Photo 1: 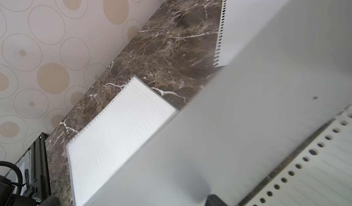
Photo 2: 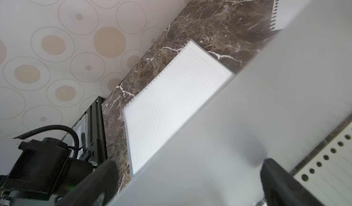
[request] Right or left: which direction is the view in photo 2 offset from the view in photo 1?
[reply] left
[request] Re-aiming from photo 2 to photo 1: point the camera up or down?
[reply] up
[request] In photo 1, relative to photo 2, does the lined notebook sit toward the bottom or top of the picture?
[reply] bottom
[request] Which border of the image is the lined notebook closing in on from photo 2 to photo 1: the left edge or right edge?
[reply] left edge
